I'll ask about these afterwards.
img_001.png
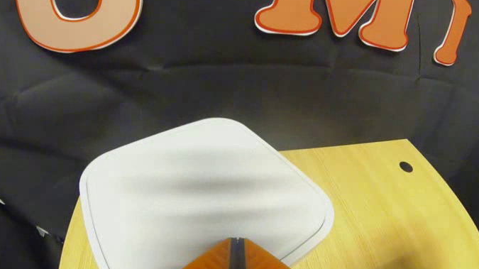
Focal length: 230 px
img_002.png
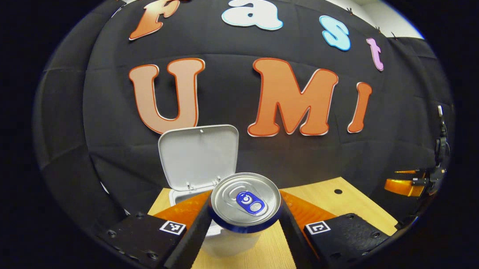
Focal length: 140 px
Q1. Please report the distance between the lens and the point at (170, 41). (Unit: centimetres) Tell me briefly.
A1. Depth: 34.5 centimeters.

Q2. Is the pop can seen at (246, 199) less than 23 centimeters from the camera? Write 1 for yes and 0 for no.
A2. 1

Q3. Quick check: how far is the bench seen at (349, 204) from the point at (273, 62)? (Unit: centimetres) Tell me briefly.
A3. Around 86.4 centimeters.

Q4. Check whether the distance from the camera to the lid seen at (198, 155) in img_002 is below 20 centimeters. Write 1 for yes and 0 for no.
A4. 0

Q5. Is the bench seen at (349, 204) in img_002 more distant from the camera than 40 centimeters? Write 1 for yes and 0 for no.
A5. 1

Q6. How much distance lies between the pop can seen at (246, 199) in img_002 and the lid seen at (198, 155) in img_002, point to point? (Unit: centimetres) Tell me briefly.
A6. They're about 24.7 centimeters apart.

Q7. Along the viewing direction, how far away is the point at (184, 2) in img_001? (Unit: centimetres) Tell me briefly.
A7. Approximately 28.6 centimeters.

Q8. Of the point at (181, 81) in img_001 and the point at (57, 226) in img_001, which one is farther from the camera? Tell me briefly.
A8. The point at (57, 226) in img_001, it's more distant.

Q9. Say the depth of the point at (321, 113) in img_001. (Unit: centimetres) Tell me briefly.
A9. 55.1 centimeters or so.

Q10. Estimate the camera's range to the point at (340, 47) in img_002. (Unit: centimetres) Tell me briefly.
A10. 38.7 centimeters, roughly.

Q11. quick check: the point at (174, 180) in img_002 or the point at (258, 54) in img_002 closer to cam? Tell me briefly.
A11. That would be the point at (174, 180) in img_002.

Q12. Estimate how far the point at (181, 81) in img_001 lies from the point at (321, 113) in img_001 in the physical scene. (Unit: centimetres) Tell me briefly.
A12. Best guess: 35.0 centimeters.

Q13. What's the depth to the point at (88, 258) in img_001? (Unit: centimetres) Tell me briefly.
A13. It's 34.2 centimeters away.

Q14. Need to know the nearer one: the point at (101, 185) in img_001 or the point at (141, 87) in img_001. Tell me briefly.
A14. The point at (101, 185) in img_001.

